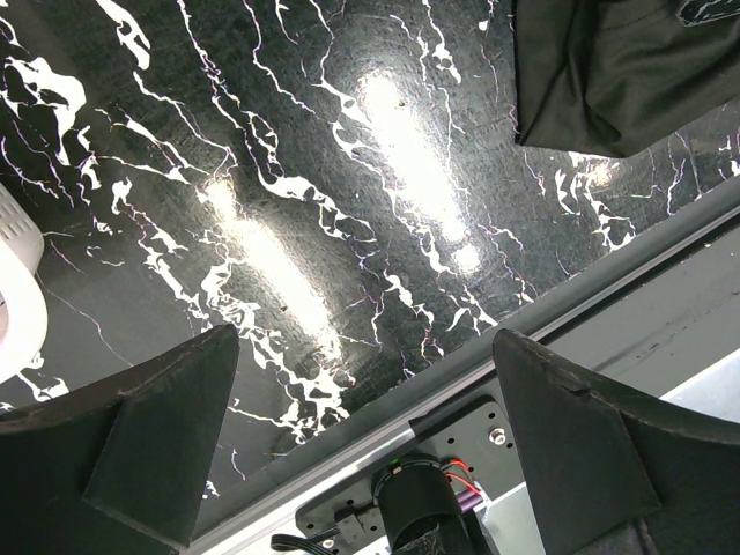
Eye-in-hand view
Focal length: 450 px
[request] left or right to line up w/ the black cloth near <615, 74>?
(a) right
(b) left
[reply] (a)
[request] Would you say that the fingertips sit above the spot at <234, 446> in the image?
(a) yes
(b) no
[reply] (a)
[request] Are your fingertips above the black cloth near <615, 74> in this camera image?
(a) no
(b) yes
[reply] (a)
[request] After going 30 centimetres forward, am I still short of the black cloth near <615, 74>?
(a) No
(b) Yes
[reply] (a)
